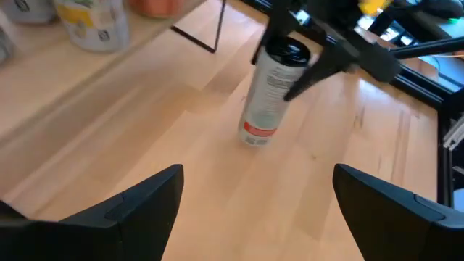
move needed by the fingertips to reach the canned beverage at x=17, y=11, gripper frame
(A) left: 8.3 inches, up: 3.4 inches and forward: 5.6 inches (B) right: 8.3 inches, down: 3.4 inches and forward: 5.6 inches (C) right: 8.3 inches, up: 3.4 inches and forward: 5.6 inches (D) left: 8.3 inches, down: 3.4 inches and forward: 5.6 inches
(A)

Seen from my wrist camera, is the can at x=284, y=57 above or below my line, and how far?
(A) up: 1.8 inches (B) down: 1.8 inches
(A)

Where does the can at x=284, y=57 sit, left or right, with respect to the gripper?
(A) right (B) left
(A)

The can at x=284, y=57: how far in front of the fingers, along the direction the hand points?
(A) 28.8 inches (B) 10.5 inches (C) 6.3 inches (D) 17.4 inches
(C)

